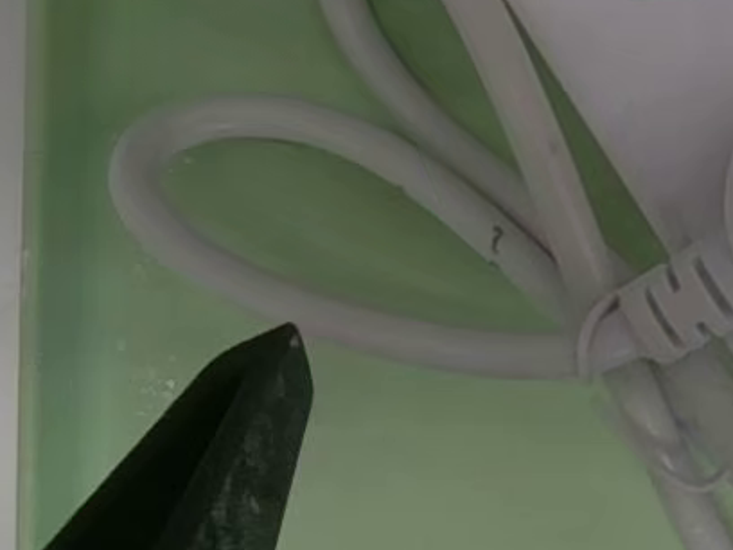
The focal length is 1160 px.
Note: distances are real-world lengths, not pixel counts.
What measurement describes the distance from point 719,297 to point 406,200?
0.065 m

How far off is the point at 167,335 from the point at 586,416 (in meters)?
0.069

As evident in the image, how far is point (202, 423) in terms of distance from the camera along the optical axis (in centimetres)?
10.8

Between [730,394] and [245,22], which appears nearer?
[730,394]

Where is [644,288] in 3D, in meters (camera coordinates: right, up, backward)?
(0.034, -0.001, -0.139)

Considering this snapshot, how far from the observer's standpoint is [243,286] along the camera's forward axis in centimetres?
18.4

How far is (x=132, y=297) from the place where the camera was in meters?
0.202

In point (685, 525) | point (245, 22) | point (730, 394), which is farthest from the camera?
point (245, 22)

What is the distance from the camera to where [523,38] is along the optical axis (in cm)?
15.4

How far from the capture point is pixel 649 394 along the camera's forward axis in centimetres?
14.6

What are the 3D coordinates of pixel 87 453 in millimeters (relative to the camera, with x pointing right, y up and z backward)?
(-45, -30, -208)

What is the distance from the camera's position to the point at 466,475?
192 mm

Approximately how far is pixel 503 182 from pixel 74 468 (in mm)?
89

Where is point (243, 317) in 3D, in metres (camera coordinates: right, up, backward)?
(-0.019, -0.007, -0.197)

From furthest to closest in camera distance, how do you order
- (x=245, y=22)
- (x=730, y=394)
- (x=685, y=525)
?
(x=245, y=22) > (x=685, y=525) > (x=730, y=394)

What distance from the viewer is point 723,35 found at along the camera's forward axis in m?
0.142

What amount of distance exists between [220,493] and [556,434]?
3.84 inches

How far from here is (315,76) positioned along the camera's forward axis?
0.188m

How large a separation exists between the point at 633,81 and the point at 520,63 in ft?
0.047

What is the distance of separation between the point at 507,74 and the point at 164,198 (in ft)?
0.222

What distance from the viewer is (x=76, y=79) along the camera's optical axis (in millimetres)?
198

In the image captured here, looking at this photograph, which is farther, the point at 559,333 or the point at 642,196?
the point at 559,333
